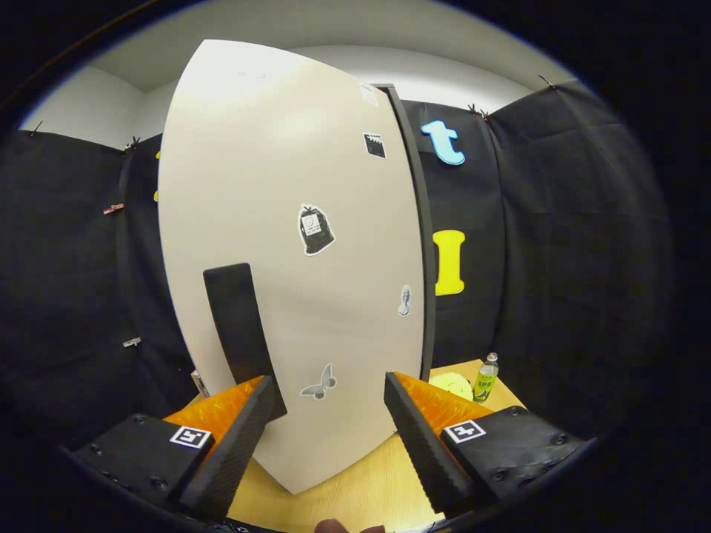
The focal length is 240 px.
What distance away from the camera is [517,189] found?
0.804 m

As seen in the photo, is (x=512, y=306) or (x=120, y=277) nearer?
(x=120, y=277)

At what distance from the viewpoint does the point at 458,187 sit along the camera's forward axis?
0.883m

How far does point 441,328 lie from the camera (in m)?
0.984

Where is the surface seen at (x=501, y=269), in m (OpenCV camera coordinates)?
(0.653, 0.006, 0.947)

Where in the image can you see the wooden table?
(365, 488)

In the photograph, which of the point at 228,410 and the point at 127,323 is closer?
the point at 228,410

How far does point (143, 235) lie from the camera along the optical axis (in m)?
0.716

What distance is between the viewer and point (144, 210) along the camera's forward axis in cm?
71.0

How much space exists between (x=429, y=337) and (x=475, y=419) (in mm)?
340

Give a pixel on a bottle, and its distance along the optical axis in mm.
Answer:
(486, 376), 538 mm

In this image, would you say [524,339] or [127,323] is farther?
[524,339]

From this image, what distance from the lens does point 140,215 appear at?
0.707m

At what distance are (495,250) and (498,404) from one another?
70.4 cm

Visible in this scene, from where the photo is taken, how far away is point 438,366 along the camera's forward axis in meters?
1.016

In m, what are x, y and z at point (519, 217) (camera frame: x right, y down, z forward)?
(0.693, -0.240, 0.829)

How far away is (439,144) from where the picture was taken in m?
0.849

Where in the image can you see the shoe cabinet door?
(291, 244)

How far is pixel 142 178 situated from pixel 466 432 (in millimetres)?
1279

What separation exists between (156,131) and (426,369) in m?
1.491
